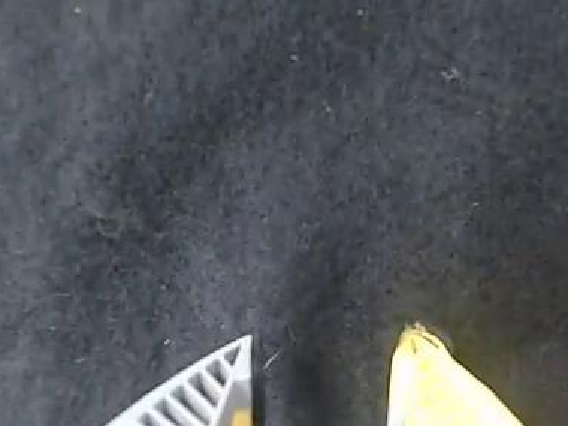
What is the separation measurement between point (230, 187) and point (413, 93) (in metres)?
0.038

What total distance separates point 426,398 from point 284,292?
0.038 m

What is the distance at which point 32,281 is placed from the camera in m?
0.138

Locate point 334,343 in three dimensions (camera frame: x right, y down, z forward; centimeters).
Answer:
(1.0, 2.5, 13.2)

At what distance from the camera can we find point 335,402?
0.133 metres

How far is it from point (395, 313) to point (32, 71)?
0.085 metres

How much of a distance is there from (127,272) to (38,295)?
1.9 centimetres

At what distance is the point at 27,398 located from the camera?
139mm

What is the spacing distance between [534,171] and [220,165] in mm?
58

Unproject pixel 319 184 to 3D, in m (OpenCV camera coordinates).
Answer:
(0.007, -0.005, 0.130)

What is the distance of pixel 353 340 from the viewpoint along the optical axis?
13.1 centimetres

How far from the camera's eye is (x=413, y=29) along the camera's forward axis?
12.6cm

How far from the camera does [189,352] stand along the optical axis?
0.440 feet

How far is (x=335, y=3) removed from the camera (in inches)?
5.03

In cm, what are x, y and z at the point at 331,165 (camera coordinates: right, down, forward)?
(0.9, -0.9, 12.9)

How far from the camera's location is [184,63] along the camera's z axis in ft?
0.429

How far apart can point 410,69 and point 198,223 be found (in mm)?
50

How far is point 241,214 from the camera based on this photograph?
13.3 centimetres
